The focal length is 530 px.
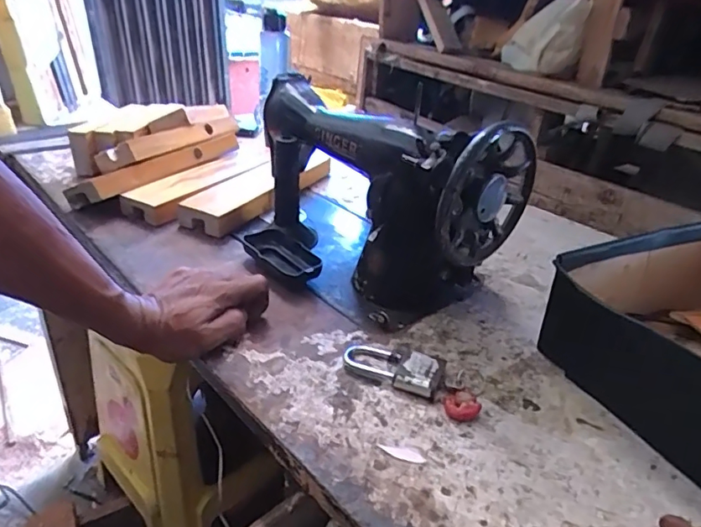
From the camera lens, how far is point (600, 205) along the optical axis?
922mm

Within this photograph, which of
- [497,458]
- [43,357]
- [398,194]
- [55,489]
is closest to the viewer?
[497,458]

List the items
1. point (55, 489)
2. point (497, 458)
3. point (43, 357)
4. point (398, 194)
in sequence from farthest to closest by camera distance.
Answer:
point (43, 357) > point (55, 489) > point (398, 194) > point (497, 458)

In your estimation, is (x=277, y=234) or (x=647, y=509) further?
(x=277, y=234)

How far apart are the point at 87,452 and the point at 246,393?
980mm

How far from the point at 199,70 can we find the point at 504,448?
93.75 inches

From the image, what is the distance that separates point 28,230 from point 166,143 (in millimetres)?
456

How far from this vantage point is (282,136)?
0.617 m

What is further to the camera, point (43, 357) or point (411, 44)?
point (43, 357)

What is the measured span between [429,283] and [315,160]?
1.321ft

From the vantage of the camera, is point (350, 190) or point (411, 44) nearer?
point (350, 190)

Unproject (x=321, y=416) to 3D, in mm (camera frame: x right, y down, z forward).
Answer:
(-23, 123, 423)

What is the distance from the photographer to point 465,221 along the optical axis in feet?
1.599

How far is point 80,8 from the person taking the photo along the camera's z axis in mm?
1938

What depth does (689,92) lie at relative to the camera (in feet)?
2.826

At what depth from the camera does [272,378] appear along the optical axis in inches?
18.02

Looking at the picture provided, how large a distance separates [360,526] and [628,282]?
376mm

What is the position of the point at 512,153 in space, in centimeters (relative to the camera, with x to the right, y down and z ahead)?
(14.8, -10.0, 48.0)

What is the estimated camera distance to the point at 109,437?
105.5cm

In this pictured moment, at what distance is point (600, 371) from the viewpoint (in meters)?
0.453

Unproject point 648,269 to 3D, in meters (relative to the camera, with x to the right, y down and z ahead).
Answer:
(0.313, 0.007, 0.552)

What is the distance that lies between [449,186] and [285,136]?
270 millimetres

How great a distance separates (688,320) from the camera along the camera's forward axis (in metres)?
0.528
